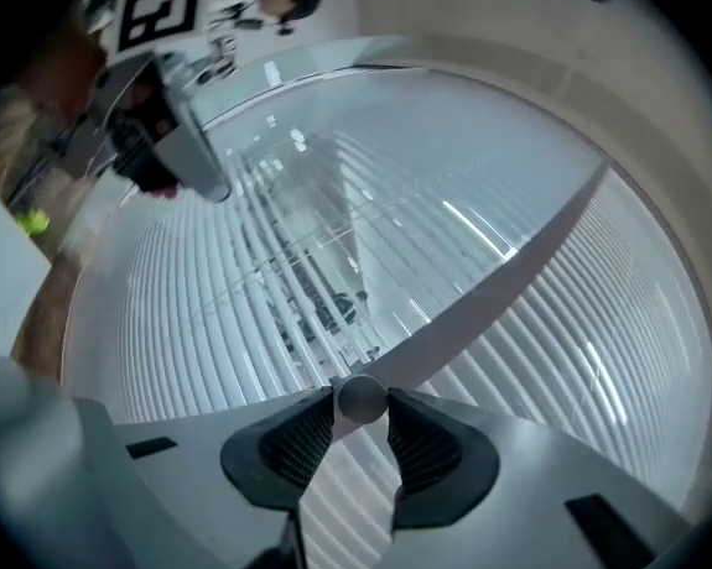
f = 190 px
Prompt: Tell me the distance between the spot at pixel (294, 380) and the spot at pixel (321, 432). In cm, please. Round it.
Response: 7 centimeters

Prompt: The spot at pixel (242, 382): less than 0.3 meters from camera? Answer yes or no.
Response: Yes

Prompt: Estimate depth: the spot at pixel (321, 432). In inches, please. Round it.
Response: 3 inches

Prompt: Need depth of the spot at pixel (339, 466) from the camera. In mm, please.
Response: 104 millimeters

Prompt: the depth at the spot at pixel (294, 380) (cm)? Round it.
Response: 15 centimeters

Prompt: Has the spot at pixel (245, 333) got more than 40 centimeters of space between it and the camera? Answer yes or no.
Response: No

